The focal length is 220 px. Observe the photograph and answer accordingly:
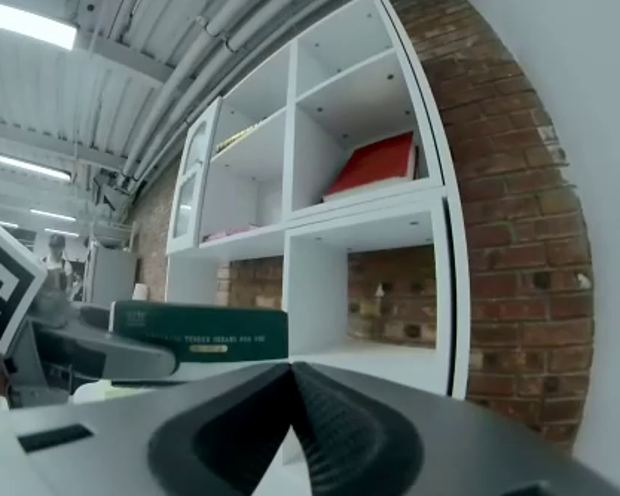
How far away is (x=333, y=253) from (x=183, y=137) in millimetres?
2149

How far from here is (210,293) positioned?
0.976 m

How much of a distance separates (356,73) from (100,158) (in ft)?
12.182

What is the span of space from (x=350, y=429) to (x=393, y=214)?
29.1cm

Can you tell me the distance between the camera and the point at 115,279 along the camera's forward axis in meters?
2.090

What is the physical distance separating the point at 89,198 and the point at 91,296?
2646mm

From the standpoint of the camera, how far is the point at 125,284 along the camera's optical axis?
2189 millimetres

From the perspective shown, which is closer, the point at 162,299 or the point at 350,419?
the point at 350,419

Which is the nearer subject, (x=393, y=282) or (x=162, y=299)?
(x=393, y=282)

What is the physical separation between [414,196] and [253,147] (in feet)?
1.795

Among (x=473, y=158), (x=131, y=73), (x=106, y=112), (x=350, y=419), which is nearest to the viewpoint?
(x=350, y=419)

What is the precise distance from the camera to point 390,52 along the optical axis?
0.353 meters

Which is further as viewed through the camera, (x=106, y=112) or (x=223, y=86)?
(x=106, y=112)

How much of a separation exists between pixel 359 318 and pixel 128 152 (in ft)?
11.835

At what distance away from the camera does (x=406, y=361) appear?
1.207 ft

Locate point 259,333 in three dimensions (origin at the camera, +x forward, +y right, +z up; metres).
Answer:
(0.184, -0.043, -0.074)

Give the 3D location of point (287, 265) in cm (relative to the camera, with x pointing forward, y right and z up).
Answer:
(42.3, -4.2, -3.3)

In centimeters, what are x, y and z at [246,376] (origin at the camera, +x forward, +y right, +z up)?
(8.4, -2.6, -5.4)

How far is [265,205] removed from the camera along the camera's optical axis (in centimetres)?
87.1

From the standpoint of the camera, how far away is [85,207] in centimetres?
316.3

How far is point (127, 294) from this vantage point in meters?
2.183

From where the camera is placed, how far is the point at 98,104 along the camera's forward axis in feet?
5.158

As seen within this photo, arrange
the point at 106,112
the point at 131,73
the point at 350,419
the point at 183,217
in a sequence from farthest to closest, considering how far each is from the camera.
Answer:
1. the point at 106,112
2. the point at 131,73
3. the point at 183,217
4. the point at 350,419
